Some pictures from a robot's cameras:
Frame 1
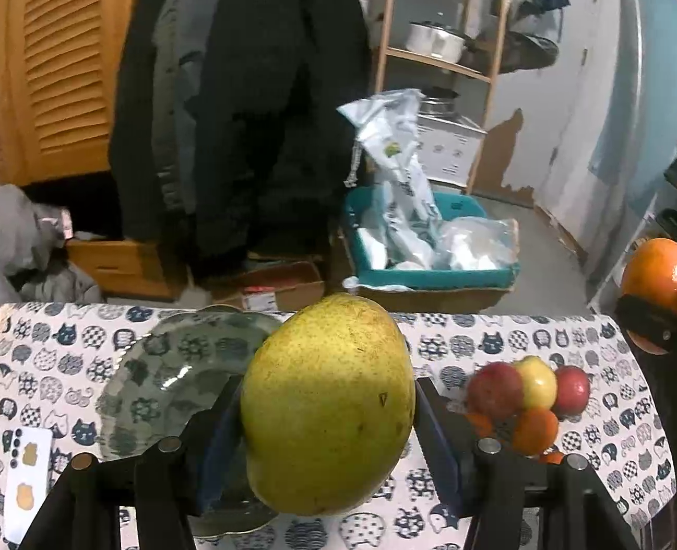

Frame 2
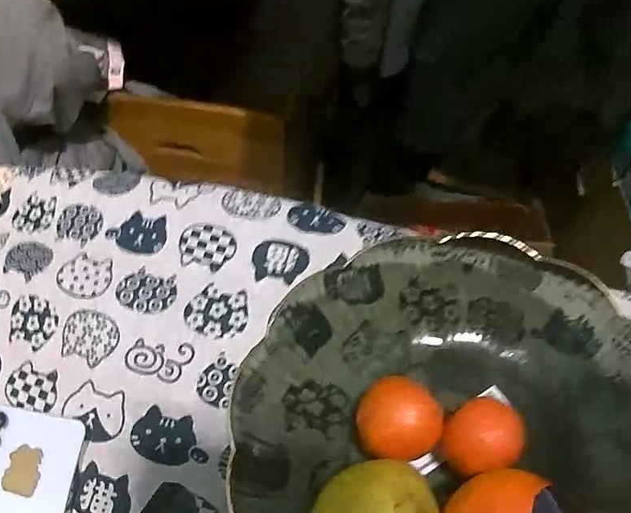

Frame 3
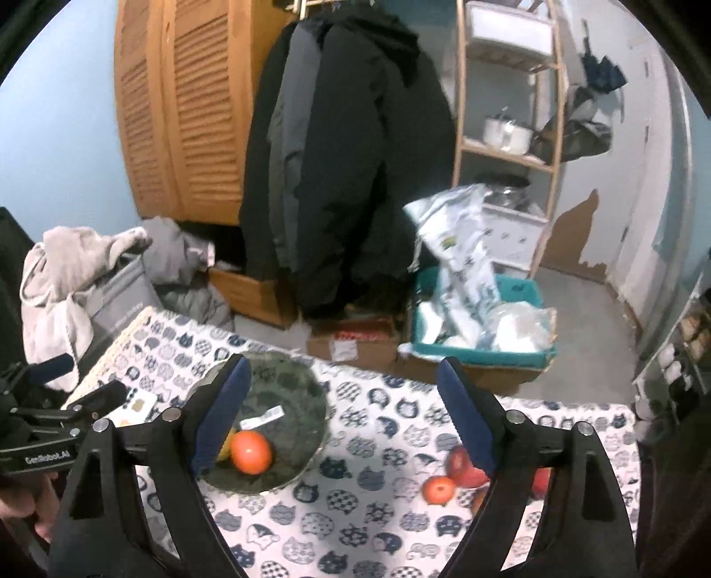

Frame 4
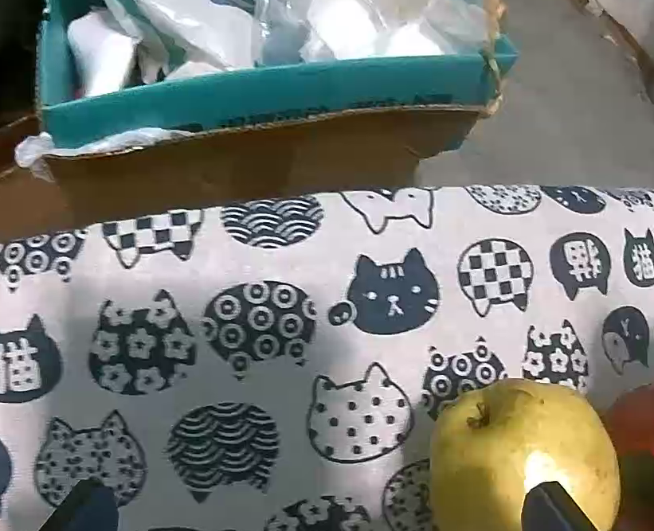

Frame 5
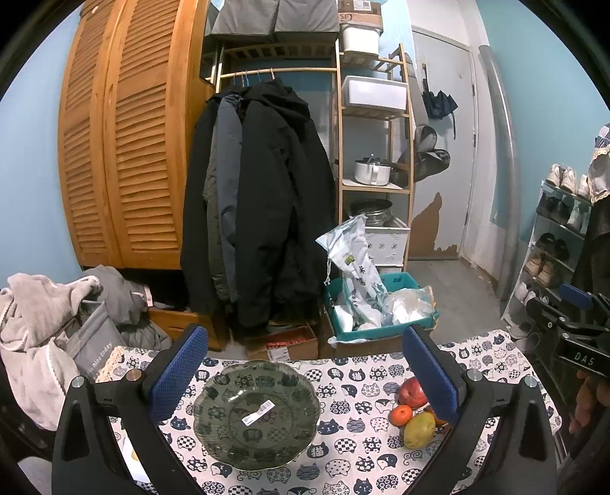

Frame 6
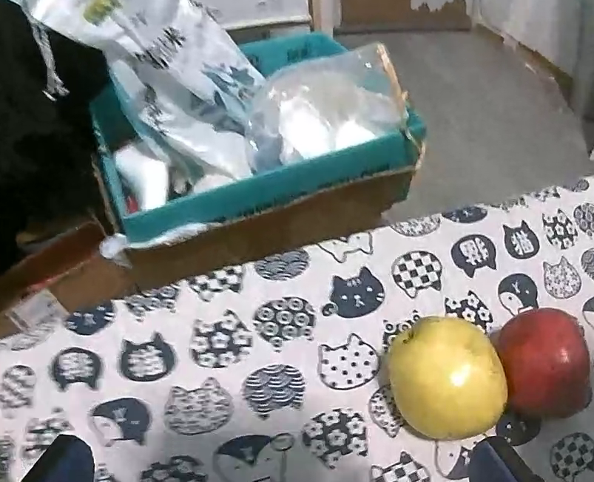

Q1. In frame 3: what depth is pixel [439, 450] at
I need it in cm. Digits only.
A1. 34.1

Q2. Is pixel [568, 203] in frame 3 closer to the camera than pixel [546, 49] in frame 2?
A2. No

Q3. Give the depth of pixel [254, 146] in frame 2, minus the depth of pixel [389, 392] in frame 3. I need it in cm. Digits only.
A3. 34.2

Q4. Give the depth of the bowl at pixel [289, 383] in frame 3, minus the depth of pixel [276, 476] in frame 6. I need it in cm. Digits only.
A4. 20.4

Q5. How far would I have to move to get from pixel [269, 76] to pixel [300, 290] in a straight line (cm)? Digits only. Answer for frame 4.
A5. 16.7

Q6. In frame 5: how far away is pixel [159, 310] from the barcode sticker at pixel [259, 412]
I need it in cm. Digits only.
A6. 73.3

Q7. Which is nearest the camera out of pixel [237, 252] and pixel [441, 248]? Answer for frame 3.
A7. pixel [441, 248]

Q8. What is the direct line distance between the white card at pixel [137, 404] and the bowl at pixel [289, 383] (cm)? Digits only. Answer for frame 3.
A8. 31.3

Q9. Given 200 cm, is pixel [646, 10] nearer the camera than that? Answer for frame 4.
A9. Yes

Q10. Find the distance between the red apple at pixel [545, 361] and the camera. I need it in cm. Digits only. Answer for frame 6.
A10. 23.9

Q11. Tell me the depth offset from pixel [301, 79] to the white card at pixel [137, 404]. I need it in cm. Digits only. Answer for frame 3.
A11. -8.6

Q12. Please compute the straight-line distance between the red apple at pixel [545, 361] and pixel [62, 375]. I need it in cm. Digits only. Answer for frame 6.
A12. 30.8

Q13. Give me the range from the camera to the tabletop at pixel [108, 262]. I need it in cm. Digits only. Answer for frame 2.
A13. 32.8

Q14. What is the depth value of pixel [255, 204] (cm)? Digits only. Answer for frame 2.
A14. 35.5

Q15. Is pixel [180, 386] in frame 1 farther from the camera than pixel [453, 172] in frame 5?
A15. No

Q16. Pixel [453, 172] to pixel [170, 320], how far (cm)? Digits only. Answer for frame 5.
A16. 212.0

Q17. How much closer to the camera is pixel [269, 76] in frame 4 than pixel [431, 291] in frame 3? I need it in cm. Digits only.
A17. 40.4

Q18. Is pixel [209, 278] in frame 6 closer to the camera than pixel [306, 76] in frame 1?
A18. Yes

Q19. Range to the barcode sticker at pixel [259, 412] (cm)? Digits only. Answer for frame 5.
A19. 39.3

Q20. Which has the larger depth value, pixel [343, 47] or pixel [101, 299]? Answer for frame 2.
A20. pixel [343, 47]

